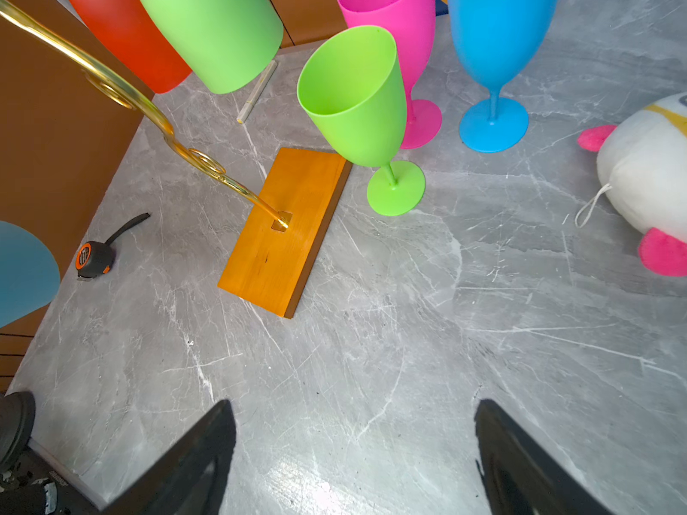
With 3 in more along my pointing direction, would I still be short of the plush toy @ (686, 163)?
yep
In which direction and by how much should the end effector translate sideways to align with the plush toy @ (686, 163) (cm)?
It comes to 23.1 cm right.
